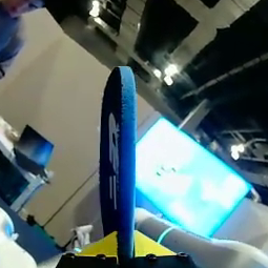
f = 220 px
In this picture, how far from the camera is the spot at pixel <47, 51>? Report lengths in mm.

approx. 2397 millimetres

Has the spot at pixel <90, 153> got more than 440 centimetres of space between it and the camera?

no

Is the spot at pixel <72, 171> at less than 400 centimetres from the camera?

yes

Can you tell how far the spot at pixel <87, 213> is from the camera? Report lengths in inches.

approx. 83.0 inches

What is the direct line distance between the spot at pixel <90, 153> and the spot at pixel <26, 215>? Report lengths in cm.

approx. 101.2 centimetres

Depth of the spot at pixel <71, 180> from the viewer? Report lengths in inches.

approx. 86.8 inches

